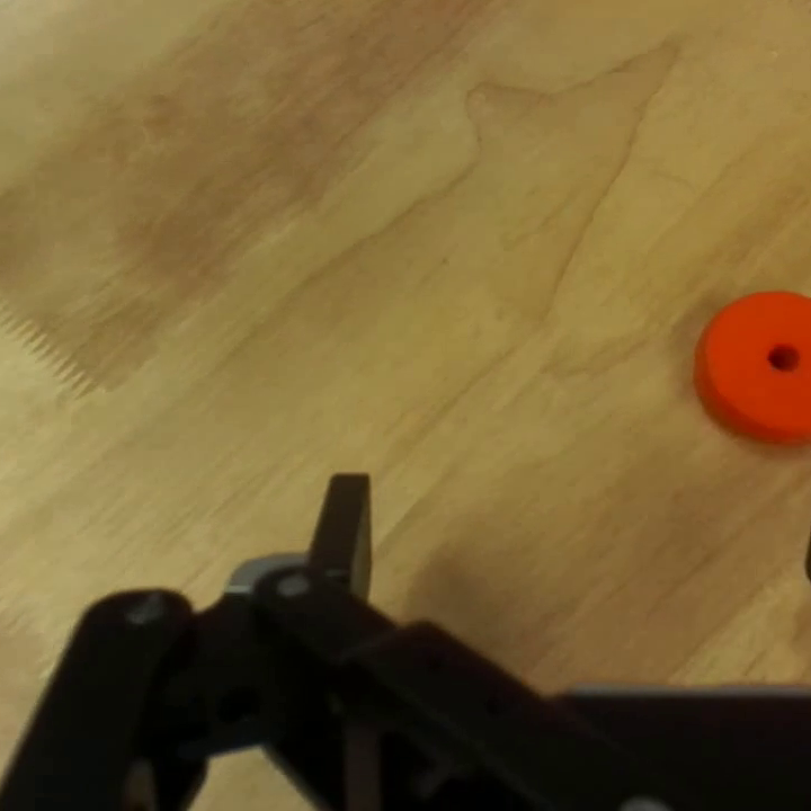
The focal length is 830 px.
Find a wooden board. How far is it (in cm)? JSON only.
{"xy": [163, 255], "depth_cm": 22.0}
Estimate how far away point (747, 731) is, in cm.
9.0
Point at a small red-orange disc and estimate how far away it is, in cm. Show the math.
Pixel: (778, 350)
Opposite edges: (779, 292), (779, 442)
Size in pixels = 442 - 292 = 150 px
Real size ≈ 3.6 cm
Depth = focal length × real size / size in pixels = 830 × 3.6 / 150 = 19.9 cm
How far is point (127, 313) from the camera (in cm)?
21.5
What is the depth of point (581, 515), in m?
0.189
